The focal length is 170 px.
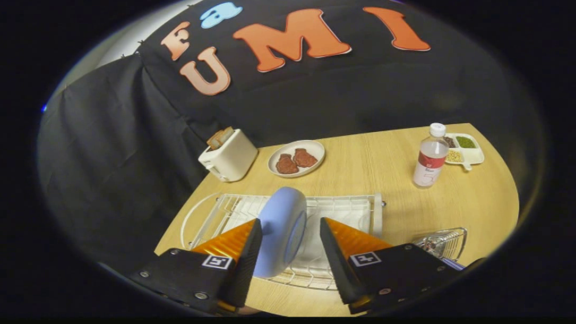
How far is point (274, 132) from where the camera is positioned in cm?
70.4

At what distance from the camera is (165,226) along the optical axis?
78.2cm

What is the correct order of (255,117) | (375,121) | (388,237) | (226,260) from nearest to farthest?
(226,260), (388,237), (375,121), (255,117)

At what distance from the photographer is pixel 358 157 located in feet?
1.546

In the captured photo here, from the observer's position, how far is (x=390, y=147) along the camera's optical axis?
17.51 inches

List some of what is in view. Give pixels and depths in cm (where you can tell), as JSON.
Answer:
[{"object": "worktop", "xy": [363, 176], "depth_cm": 41.5}, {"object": "blue plate", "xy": [282, 232]}, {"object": "dish rack", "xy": [342, 212], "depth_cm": 33.1}]

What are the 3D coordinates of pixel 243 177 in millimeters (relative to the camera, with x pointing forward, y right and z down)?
(607, -160, 62)

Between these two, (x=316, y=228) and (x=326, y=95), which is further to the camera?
(x=326, y=95)

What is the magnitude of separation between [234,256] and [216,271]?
2.4 centimetres

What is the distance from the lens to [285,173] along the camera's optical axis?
519 mm

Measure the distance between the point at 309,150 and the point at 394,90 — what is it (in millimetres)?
364

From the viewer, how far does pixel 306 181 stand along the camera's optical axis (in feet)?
1.577

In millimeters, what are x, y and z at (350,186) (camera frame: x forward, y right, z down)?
(412, 155, 69)

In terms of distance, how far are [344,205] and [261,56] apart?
1.776ft

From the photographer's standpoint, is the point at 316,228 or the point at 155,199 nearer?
the point at 316,228

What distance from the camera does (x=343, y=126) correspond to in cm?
58.2

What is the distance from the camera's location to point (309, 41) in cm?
38.0

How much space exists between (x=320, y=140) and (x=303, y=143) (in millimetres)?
65
